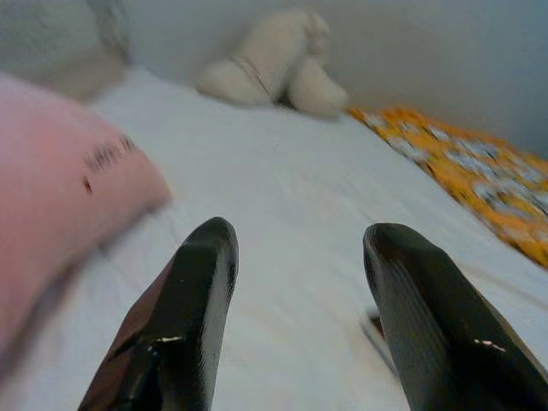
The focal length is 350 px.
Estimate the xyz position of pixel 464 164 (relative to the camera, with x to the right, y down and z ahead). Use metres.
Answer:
(0.561, -0.108, 1.015)

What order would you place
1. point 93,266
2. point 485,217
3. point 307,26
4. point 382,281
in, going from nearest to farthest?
point 382,281 < point 93,266 < point 485,217 < point 307,26

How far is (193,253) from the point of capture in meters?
0.075

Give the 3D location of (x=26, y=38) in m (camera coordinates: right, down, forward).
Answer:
(-0.430, -0.283, 0.603)

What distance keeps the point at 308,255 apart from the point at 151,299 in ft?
1.247

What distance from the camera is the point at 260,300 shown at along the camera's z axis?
0.344 m

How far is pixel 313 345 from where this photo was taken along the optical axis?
12.27 inches

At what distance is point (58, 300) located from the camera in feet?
0.934

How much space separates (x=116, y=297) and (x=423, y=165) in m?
0.861

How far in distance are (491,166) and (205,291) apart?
1.212 metres

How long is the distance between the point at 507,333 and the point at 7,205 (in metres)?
0.272

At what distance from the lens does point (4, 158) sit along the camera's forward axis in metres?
0.244

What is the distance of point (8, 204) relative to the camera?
227mm

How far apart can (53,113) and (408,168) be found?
0.803 metres

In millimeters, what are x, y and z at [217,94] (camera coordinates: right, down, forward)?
(-171, -322, 1043)

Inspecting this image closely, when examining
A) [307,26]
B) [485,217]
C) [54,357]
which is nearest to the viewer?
[54,357]

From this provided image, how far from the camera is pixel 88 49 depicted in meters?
0.880

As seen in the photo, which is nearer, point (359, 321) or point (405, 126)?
point (359, 321)

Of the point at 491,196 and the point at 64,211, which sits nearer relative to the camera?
the point at 64,211

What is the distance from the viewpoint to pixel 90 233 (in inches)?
11.84

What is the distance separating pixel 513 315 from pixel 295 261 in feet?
0.944

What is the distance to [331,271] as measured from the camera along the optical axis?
0.418 m

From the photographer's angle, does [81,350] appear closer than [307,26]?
Yes
